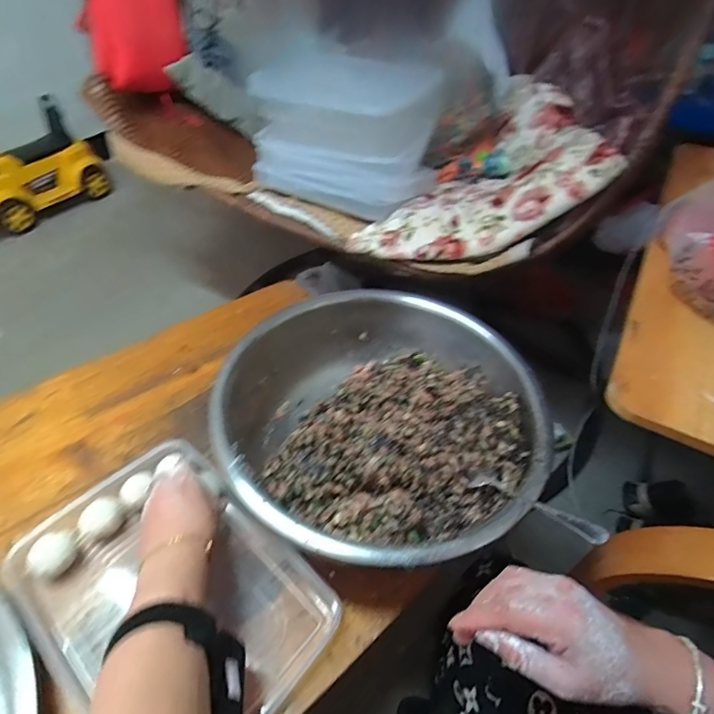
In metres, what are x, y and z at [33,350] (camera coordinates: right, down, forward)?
(-1.045, -0.020, 1.476)

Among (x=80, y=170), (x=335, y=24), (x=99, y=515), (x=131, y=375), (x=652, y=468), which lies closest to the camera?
(x=99, y=515)

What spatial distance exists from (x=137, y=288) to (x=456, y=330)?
1.404 metres

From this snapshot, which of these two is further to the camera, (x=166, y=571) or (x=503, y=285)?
(x=503, y=285)

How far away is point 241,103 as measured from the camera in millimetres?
1256

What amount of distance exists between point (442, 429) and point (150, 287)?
4.861 feet

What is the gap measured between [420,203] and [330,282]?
0.592 metres

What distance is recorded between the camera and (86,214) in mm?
1965

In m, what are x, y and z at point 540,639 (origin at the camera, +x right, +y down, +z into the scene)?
(0.127, 0.196, 0.317)

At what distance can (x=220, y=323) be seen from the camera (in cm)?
79.2

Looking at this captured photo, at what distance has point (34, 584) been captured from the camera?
1.561 feet

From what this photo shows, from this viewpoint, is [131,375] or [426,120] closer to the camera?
[131,375]

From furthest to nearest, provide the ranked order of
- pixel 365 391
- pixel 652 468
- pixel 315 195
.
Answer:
pixel 652 468, pixel 315 195, pixel 365 391

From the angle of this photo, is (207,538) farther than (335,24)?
No

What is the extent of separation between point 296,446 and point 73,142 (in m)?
2.035

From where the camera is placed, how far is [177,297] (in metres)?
1.650

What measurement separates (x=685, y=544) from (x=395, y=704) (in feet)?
1.972

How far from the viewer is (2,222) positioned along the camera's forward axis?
1.720m

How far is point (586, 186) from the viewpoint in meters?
0.677

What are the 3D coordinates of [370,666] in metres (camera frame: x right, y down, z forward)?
(0.026, 0.581, 0.857)

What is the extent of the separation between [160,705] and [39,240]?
2043mm

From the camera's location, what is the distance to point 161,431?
0.633 meters

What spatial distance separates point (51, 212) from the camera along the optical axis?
196.7 centimetres
